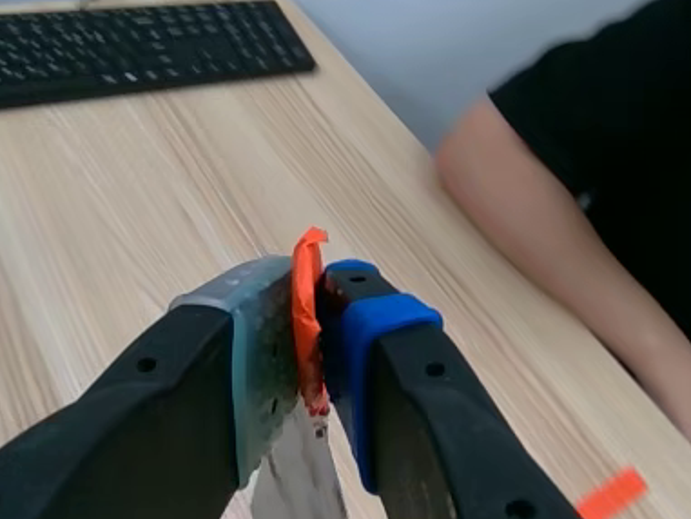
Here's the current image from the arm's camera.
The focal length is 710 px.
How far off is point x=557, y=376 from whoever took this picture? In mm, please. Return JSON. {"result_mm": 553}
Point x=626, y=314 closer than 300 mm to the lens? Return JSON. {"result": false}
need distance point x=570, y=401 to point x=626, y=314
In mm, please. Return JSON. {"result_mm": 98}
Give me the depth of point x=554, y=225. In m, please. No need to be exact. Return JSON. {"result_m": 0.60}
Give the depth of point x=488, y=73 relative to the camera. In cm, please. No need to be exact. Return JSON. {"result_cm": 88}
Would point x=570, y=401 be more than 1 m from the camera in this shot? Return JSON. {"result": false}
